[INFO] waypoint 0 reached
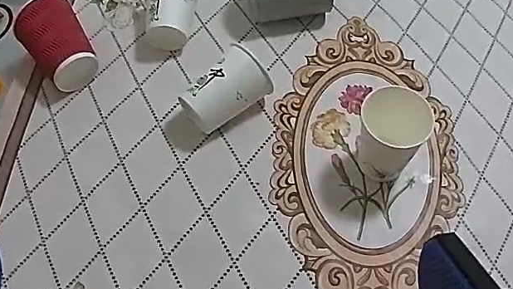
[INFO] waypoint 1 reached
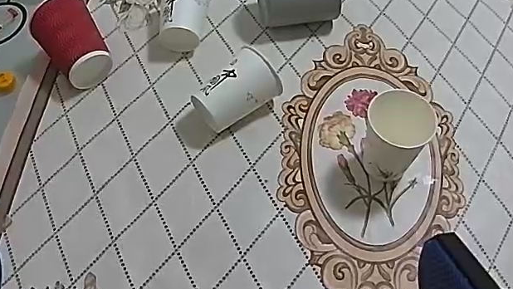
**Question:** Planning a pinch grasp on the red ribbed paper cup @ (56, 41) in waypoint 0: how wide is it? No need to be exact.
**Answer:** 7 centimetres.

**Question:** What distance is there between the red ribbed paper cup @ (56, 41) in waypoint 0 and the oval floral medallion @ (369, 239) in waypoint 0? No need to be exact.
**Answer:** 42 centimetres.

